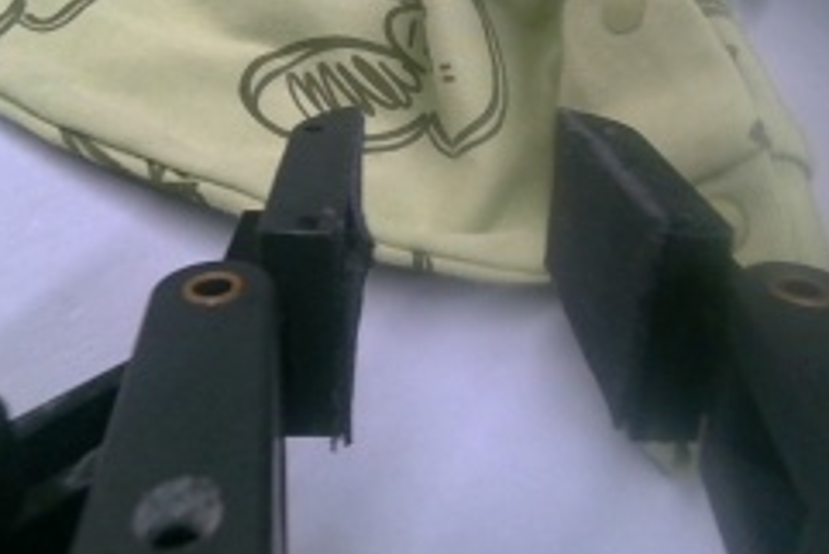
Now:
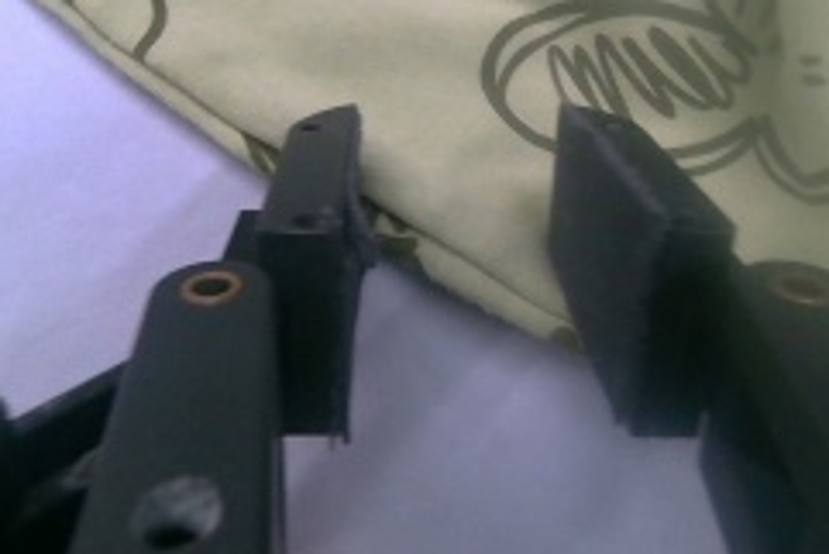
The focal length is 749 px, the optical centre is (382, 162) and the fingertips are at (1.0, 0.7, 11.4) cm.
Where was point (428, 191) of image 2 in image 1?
[203, 164]
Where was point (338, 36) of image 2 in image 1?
[132, 67]
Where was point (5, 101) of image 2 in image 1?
out of view
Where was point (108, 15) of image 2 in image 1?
out of view
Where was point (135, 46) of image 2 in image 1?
out of view
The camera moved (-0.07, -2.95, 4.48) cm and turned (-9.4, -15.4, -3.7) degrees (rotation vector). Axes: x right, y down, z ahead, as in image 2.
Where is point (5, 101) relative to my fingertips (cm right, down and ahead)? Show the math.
In image 1: out of view, so can't triangulate
Depth ≈ 11.9 cm
Right of the camera = (x - centre x) * depth / focal length = (5 - 382) * 11.9 / 749 = -6.0 cm
Down from the camera = (y - centre y) * depth / focal length = (101 - 162) * 11.9 / 749 = -1.0 cm
From the fingertips = (right, down, depth) - fingertips = (-6.0, -1.0, 11.9) - (1.0, 0.7, 11.4) = (-7.0, -1.7, 0.5) cm
Between the fingers? no
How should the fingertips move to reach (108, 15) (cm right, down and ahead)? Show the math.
In image 1: out of view, so can't triangulate
Depth ≈ 12.4 cm
Right of the camera = (x - centre x) * depth / focal length = (108 - 382) * 12.4 / 749 = -4.5 cm
Down from the camera = (y - centre y) * depth / focal length = (15 - 162) * 12.4 / 749 = -2.4 cm
From the fingertips = (right, down, depth) - fingertips = (-4.5, -2.4, 12.4) - (1.0, 0.7, 11.4) = (-5.5, -3.1, 1.0) cm
Between the fingers? no
